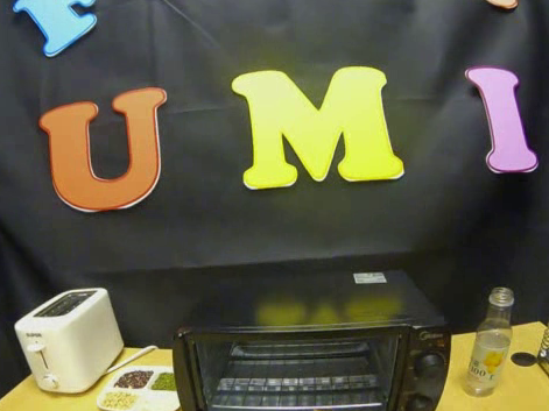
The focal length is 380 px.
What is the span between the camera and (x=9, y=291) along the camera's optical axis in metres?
0.71

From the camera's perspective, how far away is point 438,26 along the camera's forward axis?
72.2cm

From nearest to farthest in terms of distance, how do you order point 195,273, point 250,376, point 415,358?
point 415,358 → point 250,376 → point 195,273

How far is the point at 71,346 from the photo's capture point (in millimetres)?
483

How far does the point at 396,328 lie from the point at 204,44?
71.6 centimetres

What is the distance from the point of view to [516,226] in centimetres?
73.3

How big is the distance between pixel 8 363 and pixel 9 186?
1.668ft

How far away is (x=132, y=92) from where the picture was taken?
72.9cm

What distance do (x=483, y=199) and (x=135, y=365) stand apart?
0.81 m

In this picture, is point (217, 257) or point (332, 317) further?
point (217, 257)

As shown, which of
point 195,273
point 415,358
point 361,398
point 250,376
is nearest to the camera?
point 415,358

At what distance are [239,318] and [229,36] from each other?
0.66 metres

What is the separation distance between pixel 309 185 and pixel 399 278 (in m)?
0.29

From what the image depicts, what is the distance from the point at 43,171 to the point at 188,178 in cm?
33.8

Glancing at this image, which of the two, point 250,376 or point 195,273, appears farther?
point 195,273

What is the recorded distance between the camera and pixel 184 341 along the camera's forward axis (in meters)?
0.38

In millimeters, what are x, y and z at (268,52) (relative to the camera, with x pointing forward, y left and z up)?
(741, 0, 374)

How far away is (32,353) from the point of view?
1.498 feet

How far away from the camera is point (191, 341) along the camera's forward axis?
0.39 m

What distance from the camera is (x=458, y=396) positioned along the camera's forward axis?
44.1 cm

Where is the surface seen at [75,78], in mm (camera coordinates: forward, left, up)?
(728, 436, 354)

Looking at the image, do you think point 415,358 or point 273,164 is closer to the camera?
point 415,358

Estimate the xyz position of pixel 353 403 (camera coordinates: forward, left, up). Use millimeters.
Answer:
(406, -112, -279)
